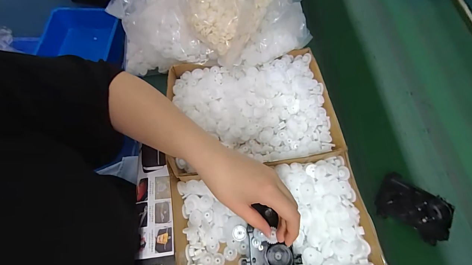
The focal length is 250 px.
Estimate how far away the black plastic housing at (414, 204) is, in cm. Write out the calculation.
Endpoints: (378, 191), (449, 231)
Actual size: about 13.3 cm
Apparent size = sqrt((449 - 378)^2 + (231 - 191)^2) = 81 px
Distance from the camera = focal length * actual size / apparent size = 250 * 13.3 / 81 = 41.0 cm
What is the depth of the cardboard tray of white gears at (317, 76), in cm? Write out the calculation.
Endpoints: (168, 159), (342, 135)
Actual size: about 30.8 cm
Apparent size = sqrt((342 - 168)^2 + (159 - 135)^2) = 176 px
Distance from the camera = focal length * actual size / apparent size = 250 * 30.8 / 176 = 43.8 cm
